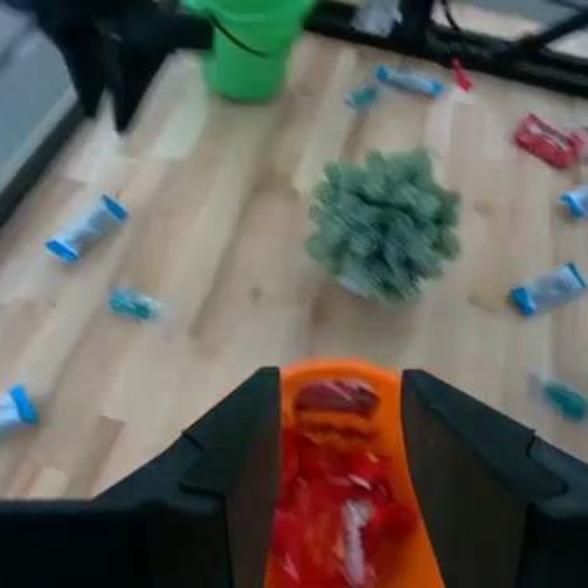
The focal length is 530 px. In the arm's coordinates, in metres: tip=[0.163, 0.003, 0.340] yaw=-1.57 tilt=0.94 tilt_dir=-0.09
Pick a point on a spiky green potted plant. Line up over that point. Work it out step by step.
Spiky green potted plant: pixel (383, 213)
Spot straight below the gripper: (255, 576)
Gap right in the image ≈ 0.092 m
Gap up in the image ≈ 0.268 m
Image right, in the arm's axes = (cos(yaw), sin(yaw)) = (cos(-1.57), sin(-1.57)) = (0.001, -1.000)
Image up, in the arm's axes = (-sin(yaw), cos(yaw)) = (1.000, 0.001)
Move = gap right × image right + gap up × image up = 0.092 × (0.001, -1.000) + 0.268 × (1.000, 0.001) = (0.268, -0.092) m
Goal = tip + move = (0.163, 0.003) + (0.268, -0.092) = (0.431, -0.089) m
Distance to move = √(0.268² + (-0.092)²) = 0.283 m
Lined up before moving (within 0.02 m)? 0.283 ≥ 0.02, so no
